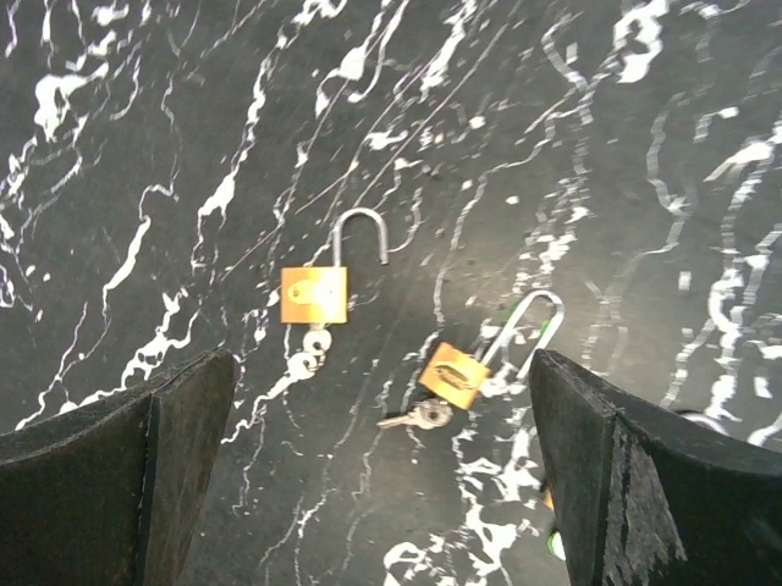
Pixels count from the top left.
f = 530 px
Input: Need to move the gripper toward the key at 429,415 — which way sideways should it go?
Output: Right
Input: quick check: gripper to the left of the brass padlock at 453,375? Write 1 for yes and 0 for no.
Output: 1
